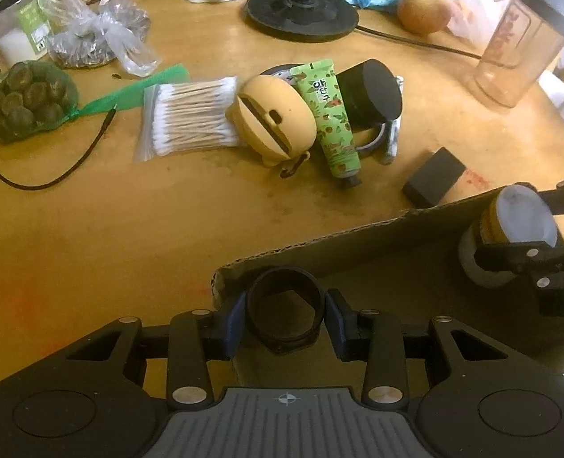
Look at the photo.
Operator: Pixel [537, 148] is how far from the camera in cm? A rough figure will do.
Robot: Approximately 33 cm.
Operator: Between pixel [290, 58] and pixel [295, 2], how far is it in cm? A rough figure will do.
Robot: Approximately 10 cm.
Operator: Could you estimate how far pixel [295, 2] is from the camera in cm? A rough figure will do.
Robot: Approximately 35 cm.
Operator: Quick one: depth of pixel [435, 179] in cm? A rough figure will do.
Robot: Approximately 26 cm.
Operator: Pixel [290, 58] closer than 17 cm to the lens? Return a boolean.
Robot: False
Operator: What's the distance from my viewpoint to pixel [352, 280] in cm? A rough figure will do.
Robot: Approximately 23 cm.
